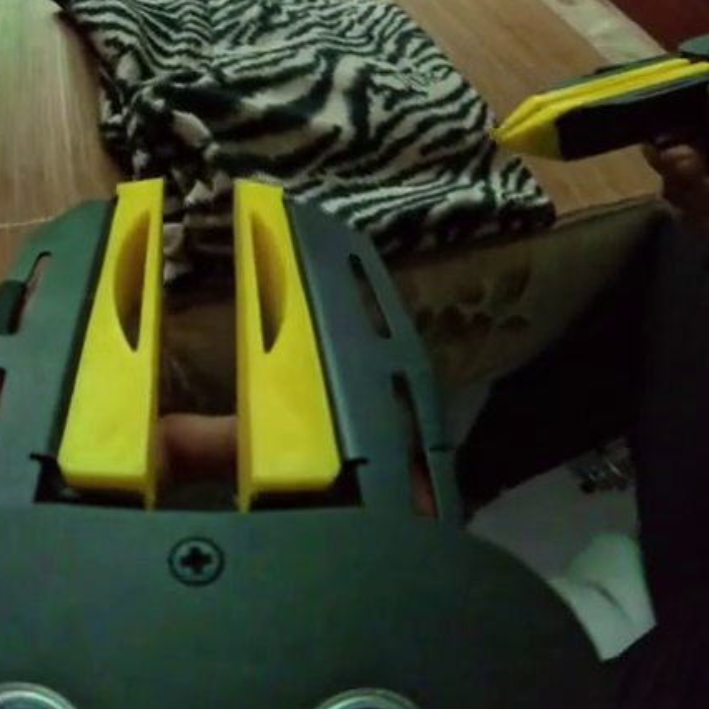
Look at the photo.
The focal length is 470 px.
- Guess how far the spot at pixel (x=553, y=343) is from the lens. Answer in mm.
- About 763mm
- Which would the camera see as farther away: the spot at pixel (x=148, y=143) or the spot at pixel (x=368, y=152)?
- The spot at pixel (x=368, y=152)
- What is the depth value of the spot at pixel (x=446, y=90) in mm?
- About 439mm
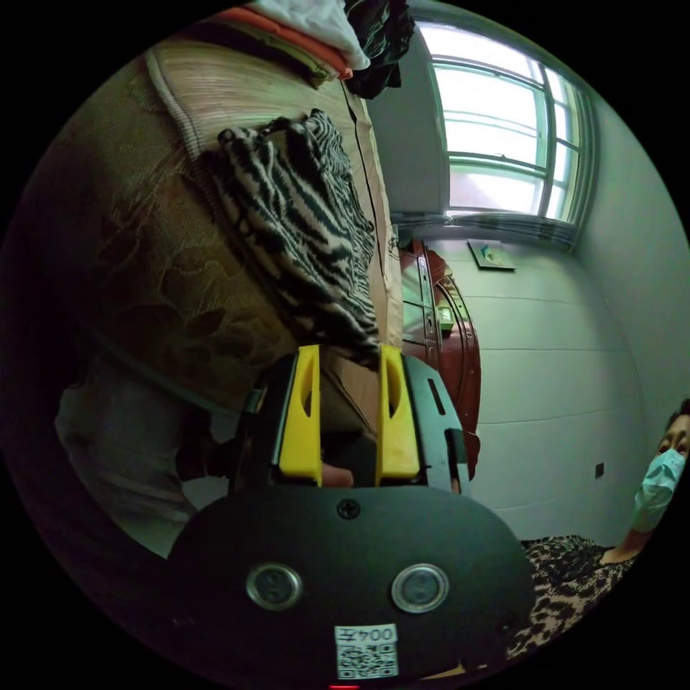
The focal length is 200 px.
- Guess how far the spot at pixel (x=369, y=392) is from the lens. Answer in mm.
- About 749mm
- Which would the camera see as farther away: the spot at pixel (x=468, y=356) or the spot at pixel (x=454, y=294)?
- The spot at pixel (x=454, y=294)
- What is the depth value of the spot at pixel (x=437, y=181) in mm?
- About 2049mm
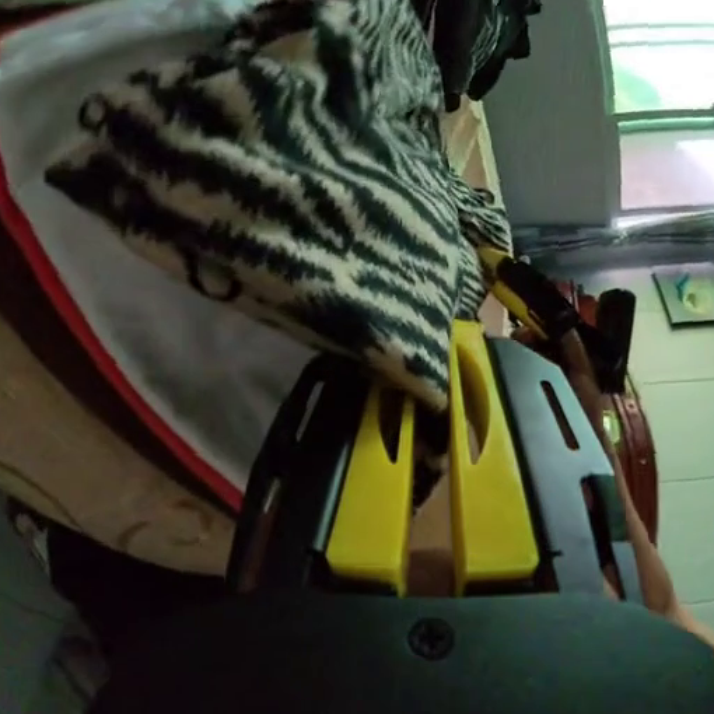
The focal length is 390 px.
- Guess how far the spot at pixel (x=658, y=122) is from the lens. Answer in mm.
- About 2111mm
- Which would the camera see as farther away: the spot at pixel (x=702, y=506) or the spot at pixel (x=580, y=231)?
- The spot at pixel (x=580, y=231)
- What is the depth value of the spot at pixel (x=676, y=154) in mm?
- About 2209mm
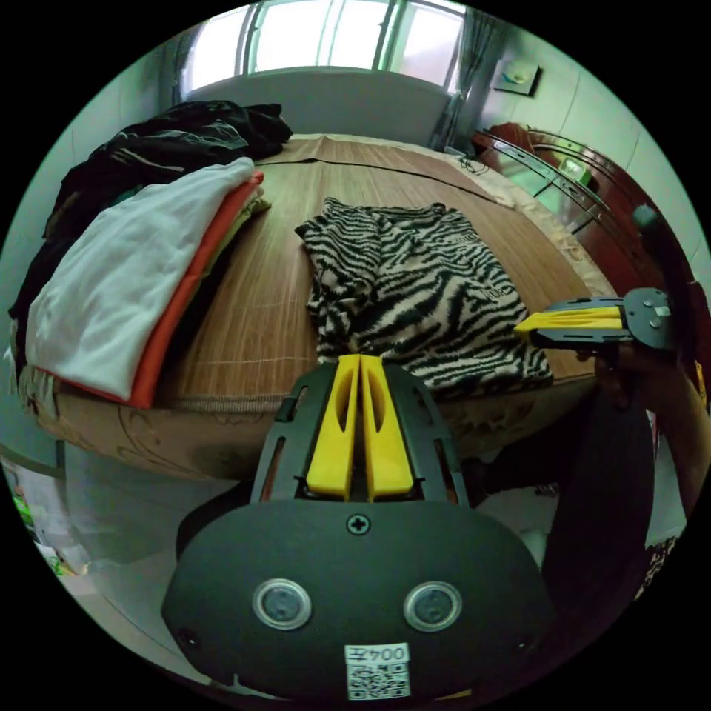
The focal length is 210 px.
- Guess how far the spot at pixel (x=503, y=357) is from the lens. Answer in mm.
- About 274mm
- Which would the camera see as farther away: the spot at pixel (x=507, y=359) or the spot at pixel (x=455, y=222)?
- The spot at pixel (x=455, y=222)
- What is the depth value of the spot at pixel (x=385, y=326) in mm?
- About 256mm
